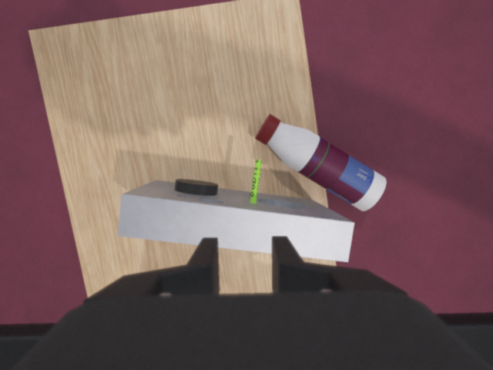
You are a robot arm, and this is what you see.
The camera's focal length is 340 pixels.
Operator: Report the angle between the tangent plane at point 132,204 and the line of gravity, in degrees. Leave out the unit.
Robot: 90
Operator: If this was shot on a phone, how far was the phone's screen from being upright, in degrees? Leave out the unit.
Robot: 83
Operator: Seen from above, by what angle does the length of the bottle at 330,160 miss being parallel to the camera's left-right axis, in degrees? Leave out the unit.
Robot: 31
